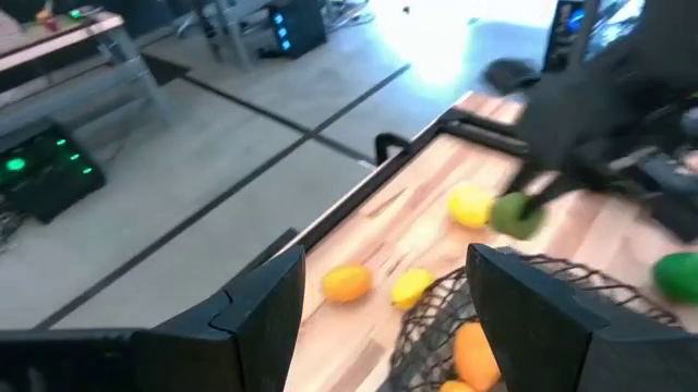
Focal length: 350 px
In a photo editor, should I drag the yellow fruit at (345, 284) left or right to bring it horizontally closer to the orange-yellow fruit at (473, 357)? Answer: Right.
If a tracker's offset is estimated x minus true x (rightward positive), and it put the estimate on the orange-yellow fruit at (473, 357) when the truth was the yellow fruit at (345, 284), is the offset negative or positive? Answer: Positive.
